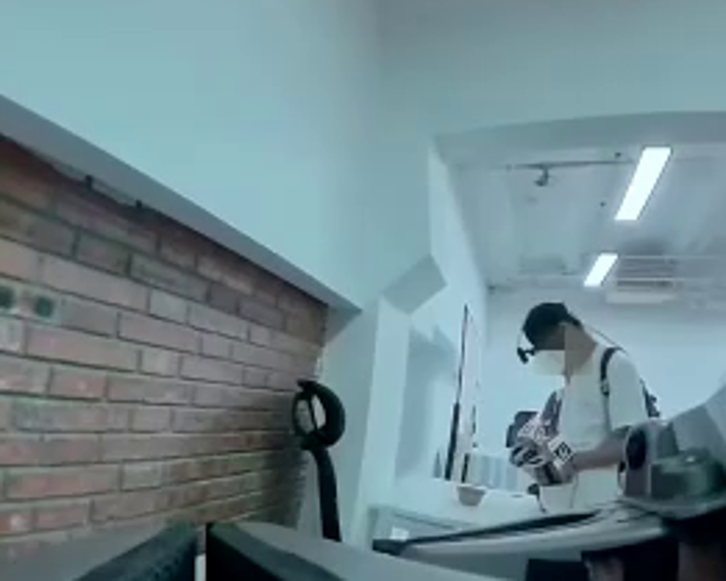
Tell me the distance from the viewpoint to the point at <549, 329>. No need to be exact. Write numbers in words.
one hundred fifty-two centimetres
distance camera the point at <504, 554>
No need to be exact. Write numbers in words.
fourteen centimetres
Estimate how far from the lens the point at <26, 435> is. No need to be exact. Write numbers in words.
forty-six centimetres
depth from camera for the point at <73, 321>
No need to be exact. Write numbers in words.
fifty-five centimetres
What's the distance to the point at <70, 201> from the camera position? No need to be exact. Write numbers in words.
fifty-five centimetres
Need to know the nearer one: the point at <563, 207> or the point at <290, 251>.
the point at <290, 251>
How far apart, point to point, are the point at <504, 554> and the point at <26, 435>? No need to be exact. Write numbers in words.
sixty-four centimetres
